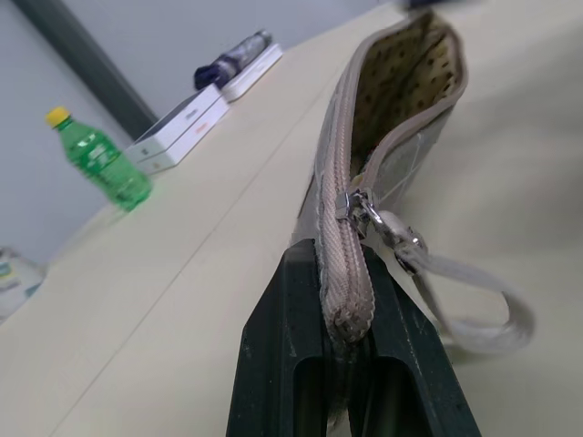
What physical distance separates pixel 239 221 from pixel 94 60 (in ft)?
2.419

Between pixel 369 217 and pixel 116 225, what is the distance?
48.6cm

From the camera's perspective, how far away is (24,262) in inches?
18.37

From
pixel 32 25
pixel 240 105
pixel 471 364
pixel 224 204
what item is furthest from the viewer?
pixel 32 25

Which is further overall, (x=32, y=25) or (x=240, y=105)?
(x=32, y=25)

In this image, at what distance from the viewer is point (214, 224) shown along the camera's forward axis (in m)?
0.328

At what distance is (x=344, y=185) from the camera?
0.267 feet

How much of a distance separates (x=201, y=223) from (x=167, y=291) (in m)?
0.082

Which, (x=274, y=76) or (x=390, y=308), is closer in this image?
(x=390, y=308)

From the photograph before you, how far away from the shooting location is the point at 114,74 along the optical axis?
83.1 centimetres

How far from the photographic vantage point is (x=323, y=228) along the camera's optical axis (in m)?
0.074

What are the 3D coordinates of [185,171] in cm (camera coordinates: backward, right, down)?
(-50.1, -14.6, -6.7)

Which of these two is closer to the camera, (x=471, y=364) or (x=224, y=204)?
(x=471, y=364)

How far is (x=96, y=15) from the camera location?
2.733 feet

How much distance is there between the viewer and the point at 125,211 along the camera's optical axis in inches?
20.17

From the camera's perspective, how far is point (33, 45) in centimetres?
77.0

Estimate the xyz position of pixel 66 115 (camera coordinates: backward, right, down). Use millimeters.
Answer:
(-446, -280, -131)

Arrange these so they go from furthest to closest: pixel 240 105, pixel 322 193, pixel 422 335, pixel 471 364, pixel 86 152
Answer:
pixel 240 105, pixel 86 152, pixel 471 364, pixel 322 193, pixel 422 335

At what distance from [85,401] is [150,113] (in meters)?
0.788

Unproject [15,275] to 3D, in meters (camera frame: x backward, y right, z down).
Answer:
(-0.449, -0.345, 0.070)

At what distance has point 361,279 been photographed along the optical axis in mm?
65

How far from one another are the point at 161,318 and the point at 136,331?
0.024 metres

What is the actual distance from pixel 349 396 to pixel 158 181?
20.64 inches
